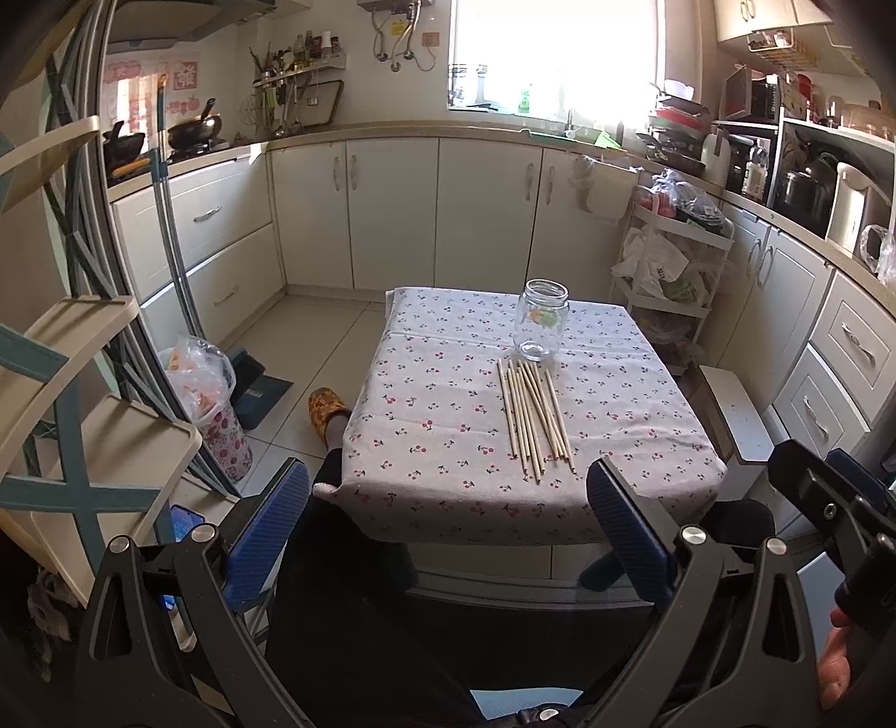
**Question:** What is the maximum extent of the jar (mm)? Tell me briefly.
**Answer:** Probably 134 millimeters.

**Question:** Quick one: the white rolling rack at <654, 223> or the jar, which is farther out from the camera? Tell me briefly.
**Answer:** the white rolling rack

